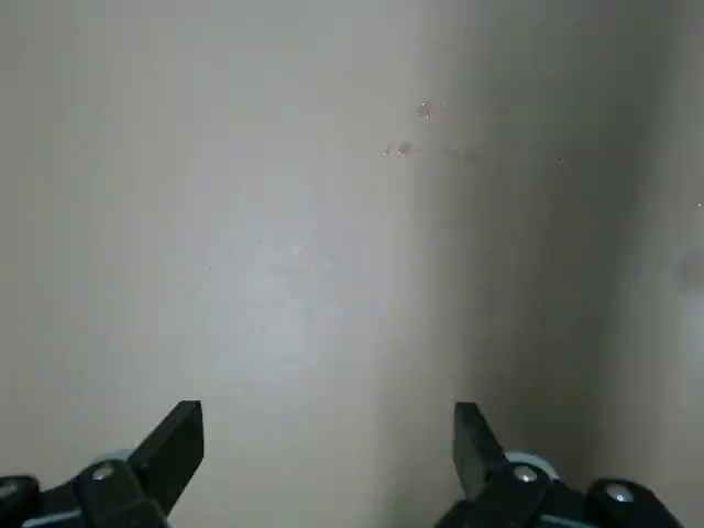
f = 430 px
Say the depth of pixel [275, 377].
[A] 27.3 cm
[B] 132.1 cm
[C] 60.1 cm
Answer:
[C] 60.1 cm
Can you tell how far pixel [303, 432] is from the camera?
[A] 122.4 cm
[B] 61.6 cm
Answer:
[B] 61.6 cm
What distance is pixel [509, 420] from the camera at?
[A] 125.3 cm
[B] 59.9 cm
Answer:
[B] 59.9 cm
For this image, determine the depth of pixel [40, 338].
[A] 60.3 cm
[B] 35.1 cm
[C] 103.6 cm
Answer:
[A] 60.3 cm
